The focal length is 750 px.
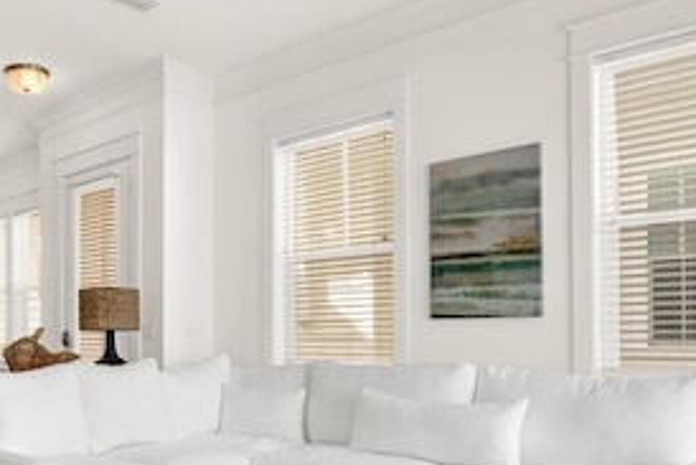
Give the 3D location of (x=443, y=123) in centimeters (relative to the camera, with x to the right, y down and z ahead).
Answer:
(47, -57, 440)

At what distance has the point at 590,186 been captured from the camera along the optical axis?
3.91 meters

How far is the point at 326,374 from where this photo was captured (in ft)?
13.7

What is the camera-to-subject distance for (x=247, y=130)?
5275mm

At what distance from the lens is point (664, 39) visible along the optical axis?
12.7 feet

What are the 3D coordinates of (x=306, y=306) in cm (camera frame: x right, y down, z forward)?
(-29, 49, 491)

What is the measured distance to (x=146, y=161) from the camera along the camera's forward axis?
5183mm

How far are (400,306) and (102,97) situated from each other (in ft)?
9.11

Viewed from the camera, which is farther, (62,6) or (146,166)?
(146,166)

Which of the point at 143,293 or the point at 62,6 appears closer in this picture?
the point at 62,6

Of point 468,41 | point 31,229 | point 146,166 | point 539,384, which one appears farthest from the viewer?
point 31,229

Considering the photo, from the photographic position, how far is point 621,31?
12.9ft

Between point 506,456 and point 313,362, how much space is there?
143cm

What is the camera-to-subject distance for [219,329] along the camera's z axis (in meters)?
5.24

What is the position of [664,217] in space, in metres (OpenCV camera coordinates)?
(1.35, -0.04, 3.78)

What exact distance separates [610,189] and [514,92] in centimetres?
70

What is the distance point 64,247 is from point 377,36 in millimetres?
2910

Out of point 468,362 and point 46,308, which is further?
point 46,308

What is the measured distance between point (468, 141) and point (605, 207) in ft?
2.55

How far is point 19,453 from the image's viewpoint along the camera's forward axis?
297cm

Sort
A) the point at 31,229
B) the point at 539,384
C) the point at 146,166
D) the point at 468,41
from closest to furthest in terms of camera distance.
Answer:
1. the point at 539,384
2. the point at 468,41
3. the point at 146,166
4. the point at 31,229

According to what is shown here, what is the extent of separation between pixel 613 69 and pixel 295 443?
2386 mm

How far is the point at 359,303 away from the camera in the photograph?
15.3ft
